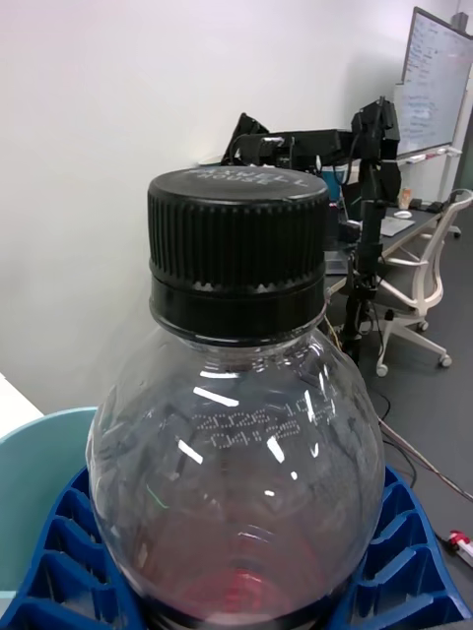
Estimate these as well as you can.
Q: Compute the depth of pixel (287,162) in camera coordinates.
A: 65 centimetres.
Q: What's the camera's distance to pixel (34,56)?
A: 118 centimetres.
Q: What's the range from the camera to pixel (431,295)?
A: 207 centimetres.
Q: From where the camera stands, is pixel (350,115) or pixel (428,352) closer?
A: Pixel (428,352).
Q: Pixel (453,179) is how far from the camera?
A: 522 centimetres.
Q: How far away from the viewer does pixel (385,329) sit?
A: 227 centimetres.
